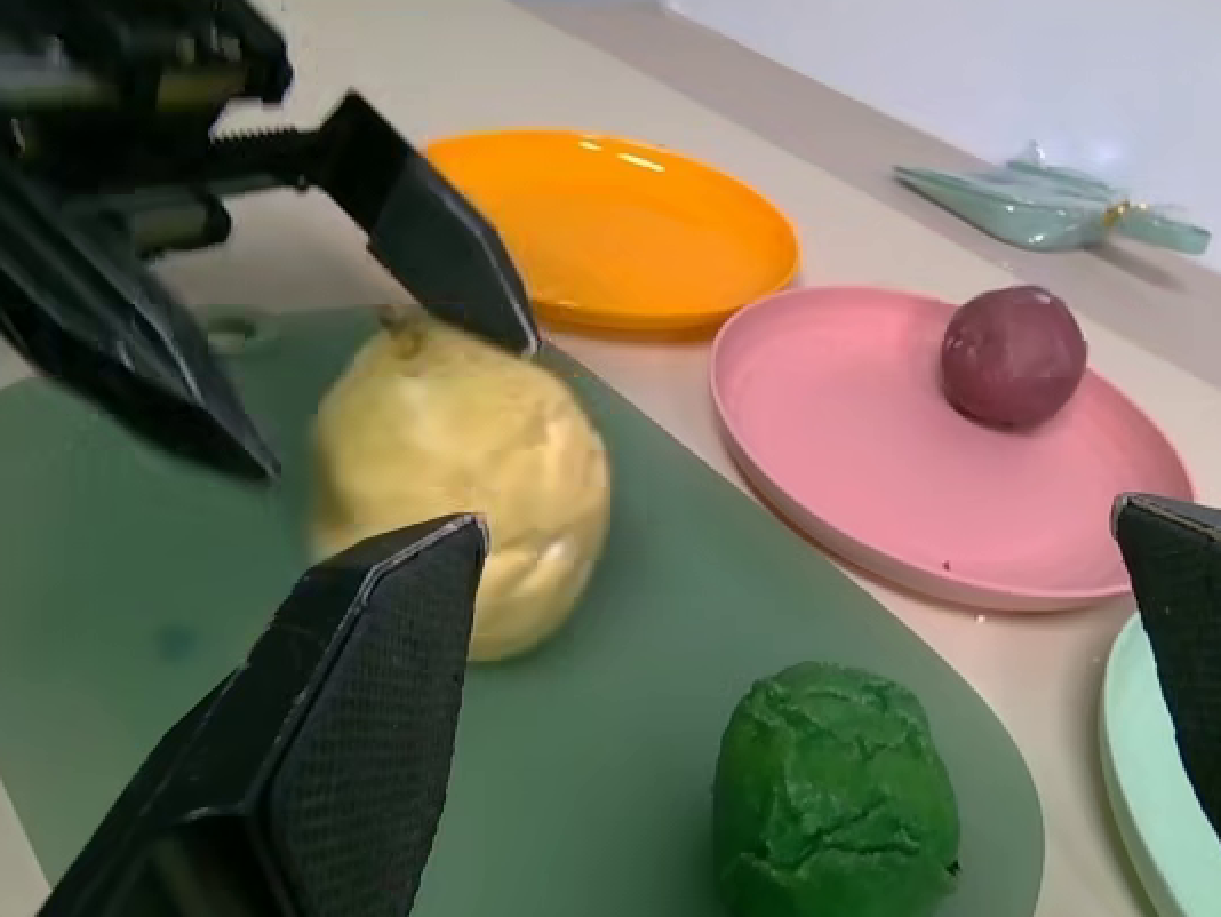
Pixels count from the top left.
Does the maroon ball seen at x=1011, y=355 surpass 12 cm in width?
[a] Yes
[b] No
[b] No
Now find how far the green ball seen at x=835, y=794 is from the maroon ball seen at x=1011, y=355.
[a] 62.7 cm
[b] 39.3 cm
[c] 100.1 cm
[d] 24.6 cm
[d] 24.6 cm
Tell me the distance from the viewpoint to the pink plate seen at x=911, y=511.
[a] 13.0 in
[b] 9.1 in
[a] 13.0 in
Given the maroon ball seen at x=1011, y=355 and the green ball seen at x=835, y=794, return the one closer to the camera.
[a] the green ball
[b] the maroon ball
[a] the green ball
